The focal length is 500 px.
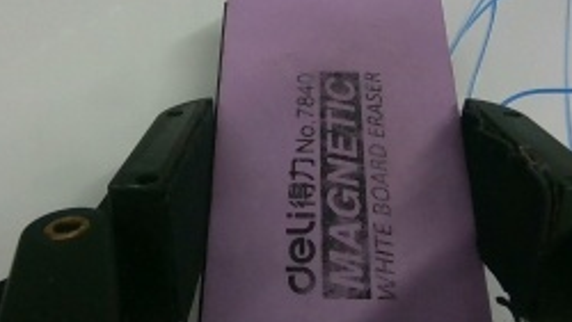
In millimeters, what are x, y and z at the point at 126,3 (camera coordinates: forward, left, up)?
(148, 49, 48)

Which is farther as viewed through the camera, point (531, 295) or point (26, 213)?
point (26, 213)

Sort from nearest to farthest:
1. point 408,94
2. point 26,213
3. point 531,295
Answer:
point 531,295, point 408,94, point 26,213

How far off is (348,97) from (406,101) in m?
0.011

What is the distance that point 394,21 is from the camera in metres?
0.099

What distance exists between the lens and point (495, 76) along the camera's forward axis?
0.139 m

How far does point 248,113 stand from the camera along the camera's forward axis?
0.091 metres

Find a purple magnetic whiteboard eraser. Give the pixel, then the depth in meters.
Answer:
(337,167), 0.087 meters

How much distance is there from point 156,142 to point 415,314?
4.9cm

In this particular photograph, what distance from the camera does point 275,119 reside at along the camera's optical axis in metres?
0.091

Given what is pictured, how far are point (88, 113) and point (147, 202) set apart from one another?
77 mm

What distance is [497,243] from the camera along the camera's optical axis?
0.078m

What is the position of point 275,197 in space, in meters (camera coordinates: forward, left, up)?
(0.086, 0.002, -0.006)

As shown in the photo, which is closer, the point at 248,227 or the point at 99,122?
the point at 248,227

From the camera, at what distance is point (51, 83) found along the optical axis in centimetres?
13.8

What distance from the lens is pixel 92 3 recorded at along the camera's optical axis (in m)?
0.148

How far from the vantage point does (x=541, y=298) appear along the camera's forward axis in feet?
0.232
